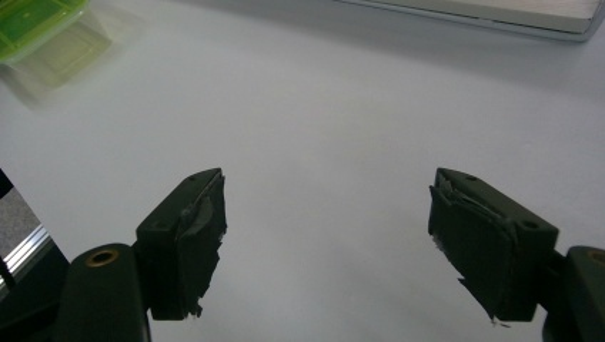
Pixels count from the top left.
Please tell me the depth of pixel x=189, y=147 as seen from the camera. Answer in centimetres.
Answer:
23.4
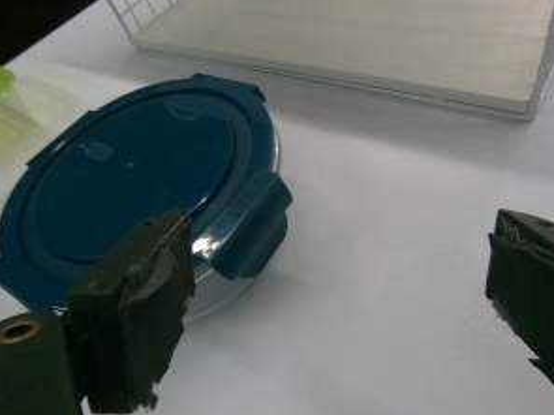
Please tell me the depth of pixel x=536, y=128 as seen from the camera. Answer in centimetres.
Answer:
24.2
